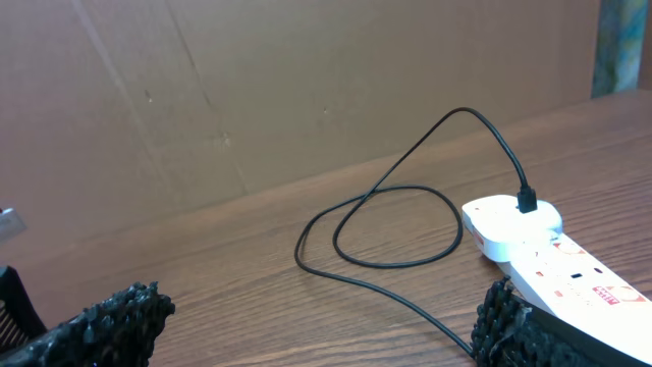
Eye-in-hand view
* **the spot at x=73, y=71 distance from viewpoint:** 55.2 centimeters
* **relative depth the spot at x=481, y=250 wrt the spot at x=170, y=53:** -22.8 centimeters
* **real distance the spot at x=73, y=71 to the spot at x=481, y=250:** 66.9 centimeters
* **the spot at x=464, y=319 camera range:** 28.6 centimeters
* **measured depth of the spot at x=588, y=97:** 59.7 centimeters
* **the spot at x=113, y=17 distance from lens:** 52.1 centimeters
